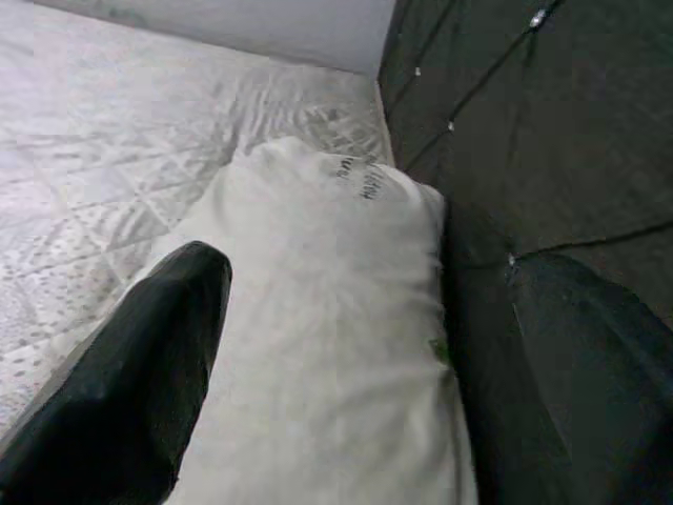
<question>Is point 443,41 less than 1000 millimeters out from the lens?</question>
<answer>yes</answer>
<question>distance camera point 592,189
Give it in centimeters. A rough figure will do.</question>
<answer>32</answer>
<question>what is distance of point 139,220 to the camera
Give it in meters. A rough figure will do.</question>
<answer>0.62</answer>
